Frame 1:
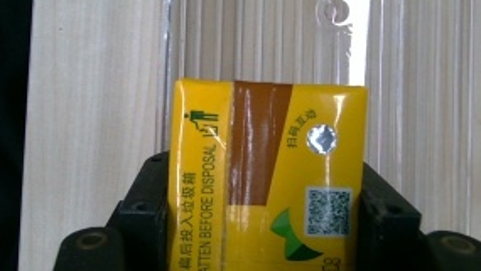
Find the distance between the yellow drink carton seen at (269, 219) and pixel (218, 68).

The 3D distance between the yellow drink carton seen at (269, 219) and pixel (218, 68) comes to 12.2 centimeters.

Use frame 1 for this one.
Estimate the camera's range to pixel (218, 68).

The range from the camera to pixel (218, 68) is 18.5 centimeters.

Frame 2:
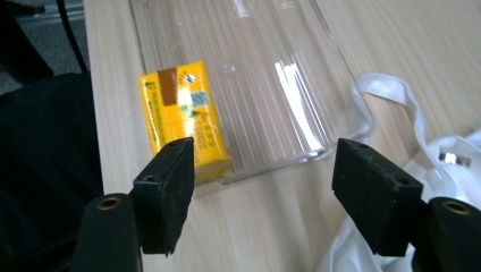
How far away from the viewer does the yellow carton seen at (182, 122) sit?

In camera coordinates, the yellow carton seen at (182, 122) has a depth of 14.4 centimeters.

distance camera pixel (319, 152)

In this image, the depth of pixel (319, 152) is roughly 25.2 centimeters.

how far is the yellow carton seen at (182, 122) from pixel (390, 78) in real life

The yellow carton seen at (182, 122) lies at a distance from pixel (390, 78) of about 23.9 centimeters.

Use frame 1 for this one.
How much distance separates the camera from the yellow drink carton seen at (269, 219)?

From the look of it, the yellow drink carton seen at (269, 219) is 7.6 centimeters from the camera.

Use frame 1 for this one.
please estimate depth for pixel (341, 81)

Measured from the camera, pixel (341, 81) is 19.3 centimeters away.

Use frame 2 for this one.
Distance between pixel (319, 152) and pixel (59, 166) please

Measured in 3D, the distance from pixel (319, 152) to pixel (59, 166) is 30.1 centimeters.

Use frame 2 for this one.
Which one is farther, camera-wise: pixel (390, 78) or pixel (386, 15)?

Between pixel (390, 78) and pixel (386, 15), the more distant from the lens is pixel (386, 15).

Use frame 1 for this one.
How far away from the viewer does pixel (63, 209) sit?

The camera is separated from pixel (63, 209) by 17.2 centimeters.

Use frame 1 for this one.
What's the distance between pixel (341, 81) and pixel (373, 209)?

Pixel (341, 81) and pixel (373, 209) sit about 12.9 centimeters from each other.

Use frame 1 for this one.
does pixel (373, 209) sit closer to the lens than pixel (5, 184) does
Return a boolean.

True

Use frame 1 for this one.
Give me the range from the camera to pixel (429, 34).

The z-distance from the camera to pixel (429, 34) is 20.2 centimeters.

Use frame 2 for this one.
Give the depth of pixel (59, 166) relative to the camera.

The estimated depth of pixel (59, 166) from the camera is 29.4 centimeters.

